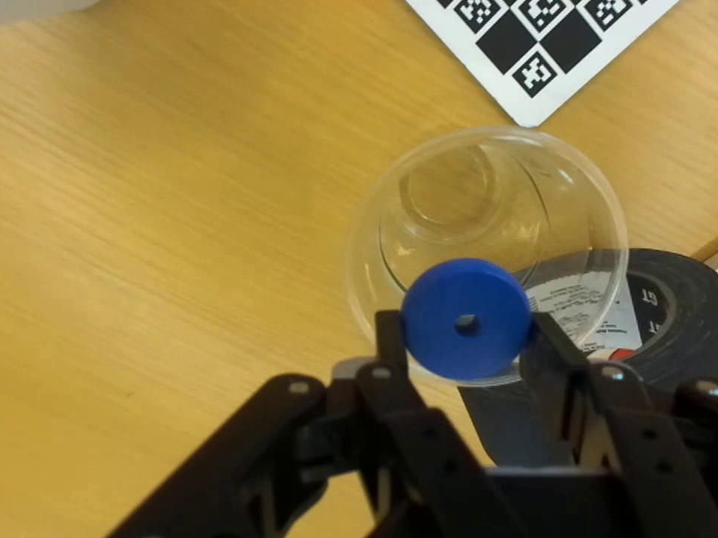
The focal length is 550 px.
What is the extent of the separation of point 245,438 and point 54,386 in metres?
0.300

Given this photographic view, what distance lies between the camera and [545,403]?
0.147 metres

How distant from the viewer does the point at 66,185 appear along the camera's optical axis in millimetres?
292

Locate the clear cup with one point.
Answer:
(467, 227)

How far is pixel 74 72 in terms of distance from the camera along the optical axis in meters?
0.269

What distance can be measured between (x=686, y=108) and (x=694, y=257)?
0.081m

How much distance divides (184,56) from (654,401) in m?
0.244

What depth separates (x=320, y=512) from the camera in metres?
0.383

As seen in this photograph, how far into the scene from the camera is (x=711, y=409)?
0.366ft

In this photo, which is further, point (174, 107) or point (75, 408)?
point (75, 408)

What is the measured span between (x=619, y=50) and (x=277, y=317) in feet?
0.723

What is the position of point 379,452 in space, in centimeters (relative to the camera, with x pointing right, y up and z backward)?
(0.4, -3.5, -10.4)

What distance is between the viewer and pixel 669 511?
0.249 feet

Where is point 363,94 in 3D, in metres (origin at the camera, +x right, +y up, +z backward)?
(0.002, 0.085, -0.268)

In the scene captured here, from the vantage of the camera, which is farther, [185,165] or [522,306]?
[185,165]

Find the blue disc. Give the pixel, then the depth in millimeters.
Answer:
[465,300], 159 millimeters

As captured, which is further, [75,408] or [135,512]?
[75,408]

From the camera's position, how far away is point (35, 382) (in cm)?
34.5

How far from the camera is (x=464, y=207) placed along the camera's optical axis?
0.283 m
